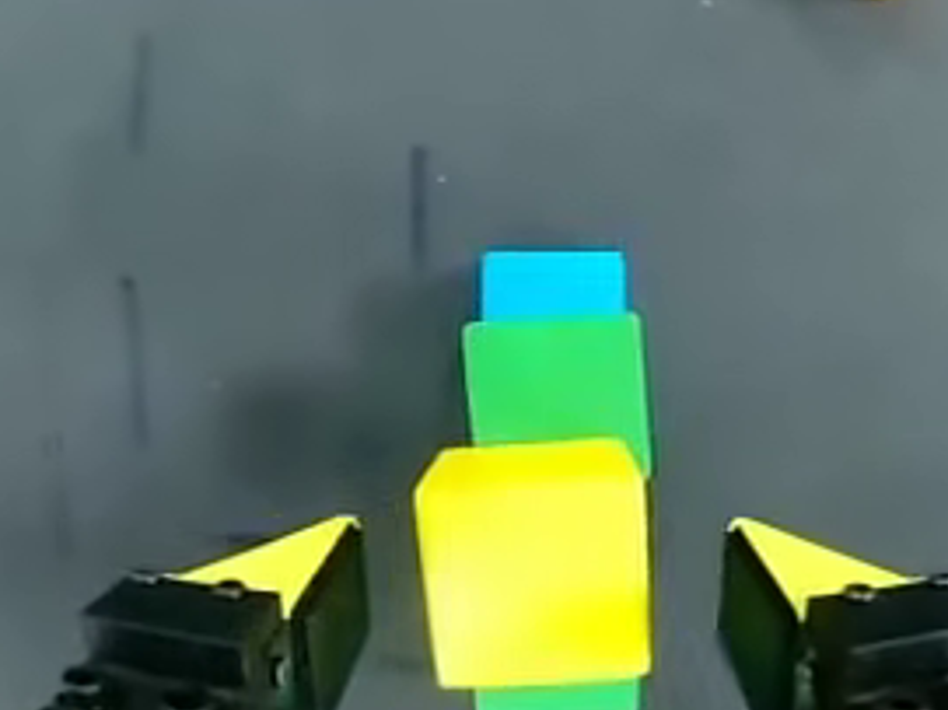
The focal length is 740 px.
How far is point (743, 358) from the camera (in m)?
0.182
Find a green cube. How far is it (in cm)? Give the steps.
Location: (550, 379)
Edge pixels: (469, 403), (644, 394)
Size in pixels = √((644 − 469)² + (403 − 394)²) = 175 px
True size ≈ 3.0 cm
Distance = focal length × true size ÷ size in pixels = 740 × 3.0 ÷ 175 = 12.7 cm
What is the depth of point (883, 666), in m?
0.065
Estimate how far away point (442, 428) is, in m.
0.180
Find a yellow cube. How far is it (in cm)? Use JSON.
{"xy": [533, 526], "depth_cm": 9.2}
